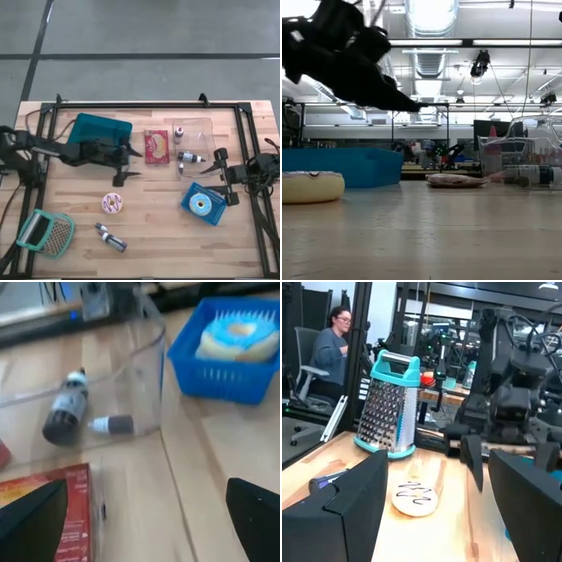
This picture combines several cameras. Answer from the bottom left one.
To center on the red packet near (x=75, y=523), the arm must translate left.
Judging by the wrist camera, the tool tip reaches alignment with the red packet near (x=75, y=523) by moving down.
